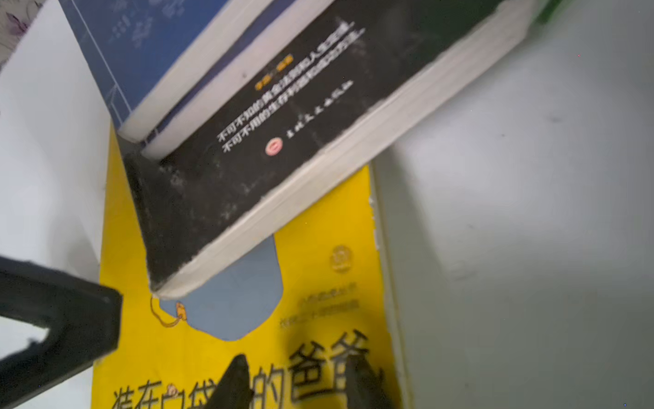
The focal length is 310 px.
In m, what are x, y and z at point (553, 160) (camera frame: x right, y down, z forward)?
(0.078, -0.014, 0.118)

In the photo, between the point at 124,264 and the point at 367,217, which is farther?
the point at 124,264

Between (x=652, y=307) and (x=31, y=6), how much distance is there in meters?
0.482

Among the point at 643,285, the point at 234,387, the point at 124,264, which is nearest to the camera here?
the point at 234,387

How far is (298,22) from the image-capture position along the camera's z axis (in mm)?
112

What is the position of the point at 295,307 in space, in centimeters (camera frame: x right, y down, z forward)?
(-1.2, 3.3, 10.8)

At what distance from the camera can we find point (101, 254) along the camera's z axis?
150 millimetres

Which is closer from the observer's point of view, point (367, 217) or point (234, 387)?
point (234, 387)

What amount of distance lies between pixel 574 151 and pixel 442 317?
7.0cm

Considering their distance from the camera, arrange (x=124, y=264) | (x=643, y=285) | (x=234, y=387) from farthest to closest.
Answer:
(x=124, y=264), (x=643, y=285), (x=234, y=387)

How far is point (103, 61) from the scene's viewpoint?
12.6cm

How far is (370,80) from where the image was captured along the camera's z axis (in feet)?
0.327

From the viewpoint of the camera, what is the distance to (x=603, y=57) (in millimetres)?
119

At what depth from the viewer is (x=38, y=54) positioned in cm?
22.7

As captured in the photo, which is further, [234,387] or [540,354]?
[540,354]

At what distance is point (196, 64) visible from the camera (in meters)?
0.113

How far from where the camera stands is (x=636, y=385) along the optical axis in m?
0.104

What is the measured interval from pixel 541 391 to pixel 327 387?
0.226 feet

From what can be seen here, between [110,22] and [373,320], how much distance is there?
0.162 metres

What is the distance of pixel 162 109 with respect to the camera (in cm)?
11.7

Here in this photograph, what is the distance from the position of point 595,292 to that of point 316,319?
89 mm

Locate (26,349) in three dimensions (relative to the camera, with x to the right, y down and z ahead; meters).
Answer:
(-0.076, 0.034, 0.070)

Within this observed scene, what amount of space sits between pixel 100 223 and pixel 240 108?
128 mm
